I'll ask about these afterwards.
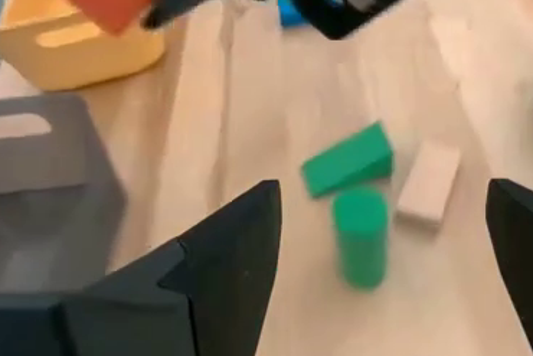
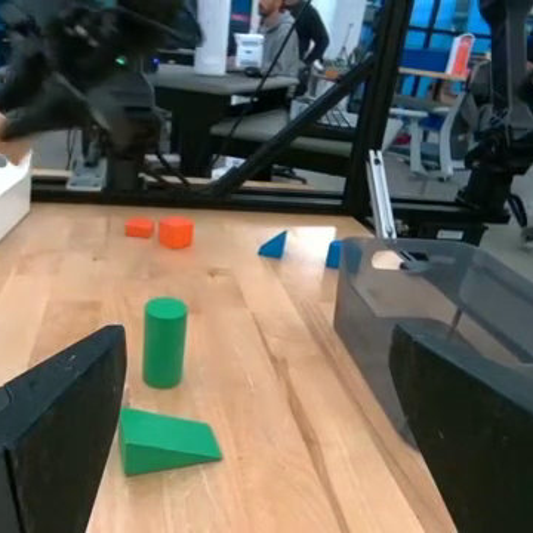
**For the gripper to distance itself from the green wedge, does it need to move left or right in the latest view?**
Right.

